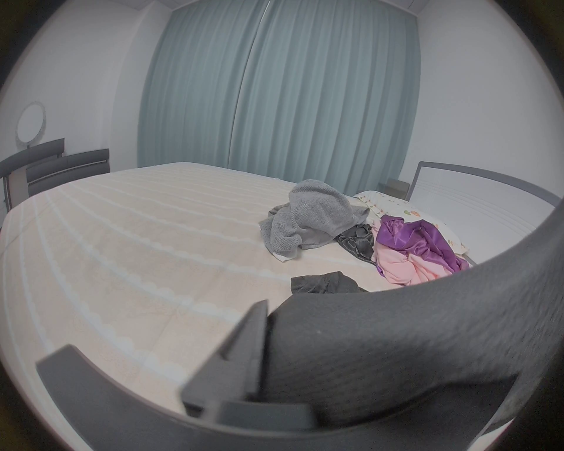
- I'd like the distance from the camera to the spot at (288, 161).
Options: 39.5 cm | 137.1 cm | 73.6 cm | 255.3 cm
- 137.1 cm
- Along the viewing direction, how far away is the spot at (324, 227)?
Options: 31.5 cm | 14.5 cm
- 31.5 cm
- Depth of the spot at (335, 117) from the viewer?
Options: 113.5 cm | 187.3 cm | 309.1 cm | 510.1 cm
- 113.5 cm
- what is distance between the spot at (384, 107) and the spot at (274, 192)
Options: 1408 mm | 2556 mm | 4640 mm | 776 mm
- 1408 mm
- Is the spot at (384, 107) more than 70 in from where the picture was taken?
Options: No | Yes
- No
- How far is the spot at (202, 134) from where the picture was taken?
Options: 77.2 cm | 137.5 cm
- 137.5 cm
